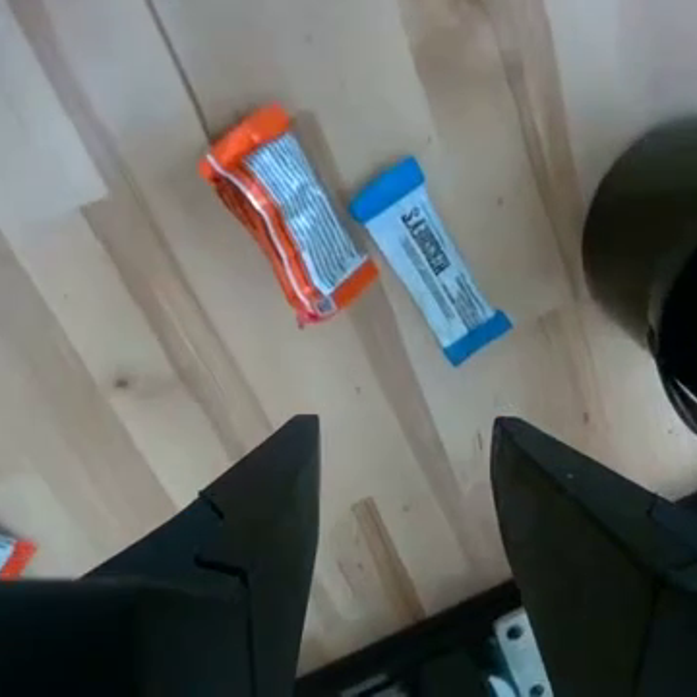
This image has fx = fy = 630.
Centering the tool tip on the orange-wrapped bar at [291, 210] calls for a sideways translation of 3.9 centimeters to the left.
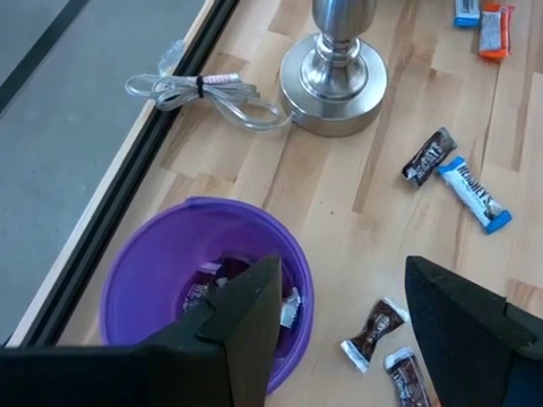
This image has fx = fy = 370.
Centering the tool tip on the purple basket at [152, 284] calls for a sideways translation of 14.4 centimeters to the left.
